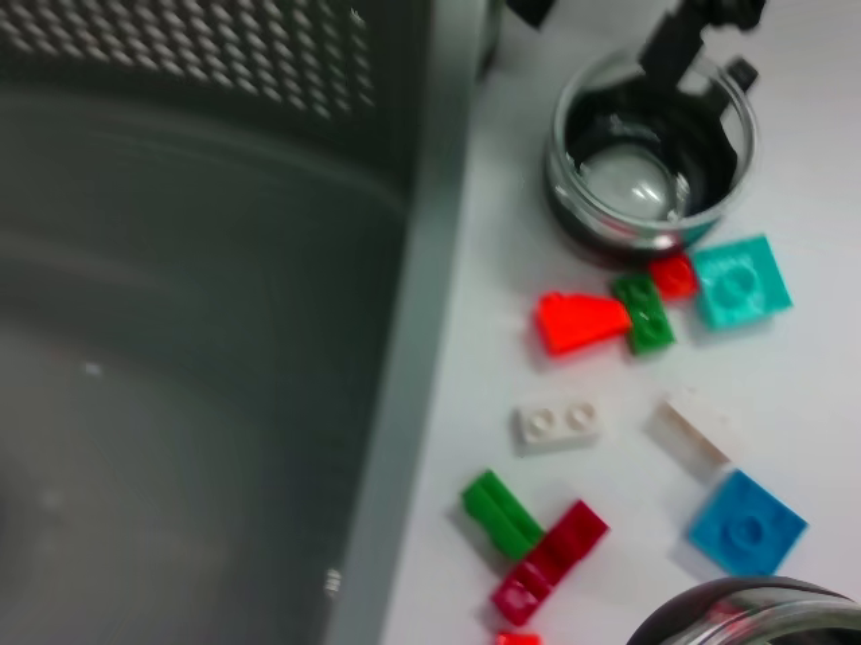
Which is horizontally closer to the image's right edge, the teal block at pixel <743, 289> or the red block at pixel <575, 321>? The teal block
If I stand where the camera is, which way do I move my hand to go from the red block at pixel <575, 321> to the teal block at pixel <743, 289>, right or left? Right
If this image were a map with north pointing down, which of the red block at pixel <575, 321> or the white block at pixel <560, 423> would lie further north? The white block
